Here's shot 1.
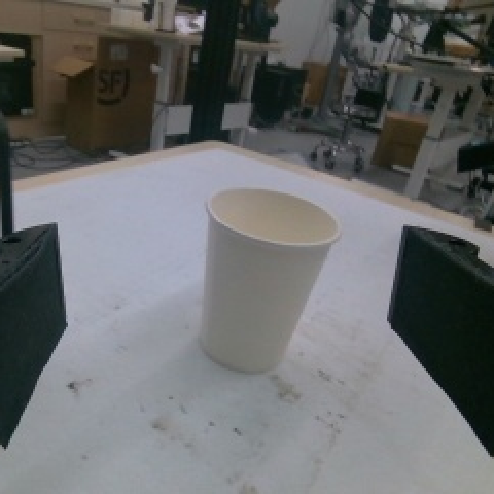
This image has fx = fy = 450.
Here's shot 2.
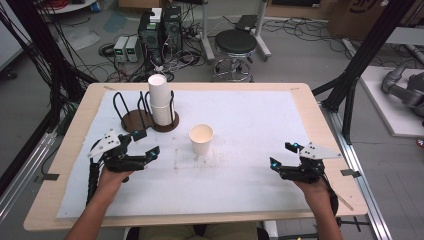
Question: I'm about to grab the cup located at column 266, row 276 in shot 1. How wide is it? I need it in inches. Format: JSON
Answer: {"estimate_in": 2.3}

